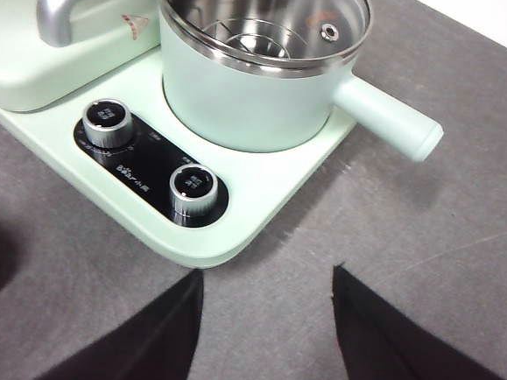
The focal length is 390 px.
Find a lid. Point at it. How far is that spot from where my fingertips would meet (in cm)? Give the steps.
Where the fingertips would meet: pixel (270, 280), depth ≈ 12.3 cm
Lid: pixel (255, 27), depth ≈ 35.3 cm
Ahead = object depth - fingertip depth = 35.3 - 12.3 = 23.0 cm
Right of the fingertips ≈ -1.2 cm
Down from the fingertips ≈ -17.1 cm
Distance = √(ahead² + right² + down²) = √(23.0² + (-1.2)² + (-17.1)²) = 28.7 cm
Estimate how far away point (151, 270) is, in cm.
30.9
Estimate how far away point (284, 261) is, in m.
0.336
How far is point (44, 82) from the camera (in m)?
0.293
